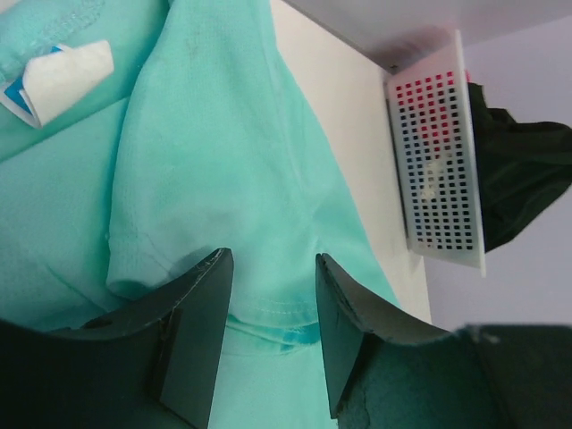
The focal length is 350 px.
Q: how far away is point column 527, row 87 from the camera in this shot
Give it in mm. Digits only.
A: 612
Q: Which one is farther, camera-wise: point column 27, row 21 or point column 176, row 232?
A: point column 176, row 232
Q: From the camera, how far is point column 33, row 323 in mm? Digits only.
A: 95
Q: Let me know the depth of point column 533, row 41. Give it in mm. Digits only.
A: 593
Q: Tell me the distance from the viewpoint to point column 29, row 203. Give it in mm. Digits only.
A: 96
Q: How distant is point column 59, row 249 from point column 533, row 41 in mm? Digits only.
A: 760
